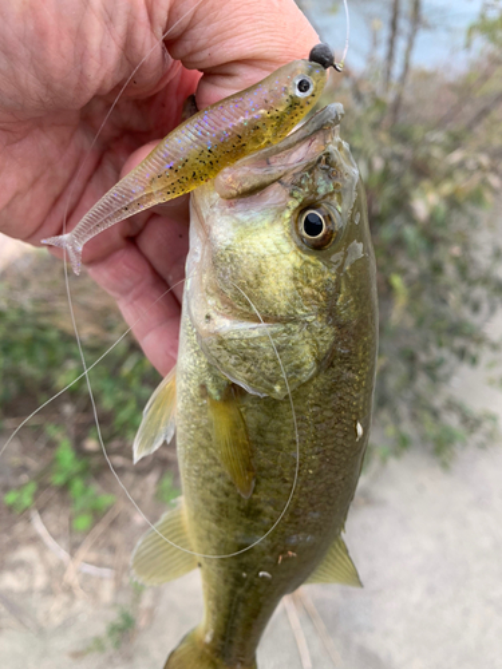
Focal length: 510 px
**Give me the depth of the soft plastic swimbait lure at (206, 146).**
Roughly 0.117 meters from the viewpoint.

**What's the spatial distance between the point at (329, 455) and the point at (296, 301)?**
They're about 0.043 meters apart.

**I'm checking: the point at (296, 301) further than 0.2 meters from the camera? Yes or no?**
No

**The point at (329, 455) is how far from the camera?**
About 0.136 meters.

**If I'm looking through this camera, how far away is the point at (233, 450)?**
That's 0.136 meters.

**Please tell me the depth of the point at (221, 42) as seen from the camera.**
Close to 0.134 meters.

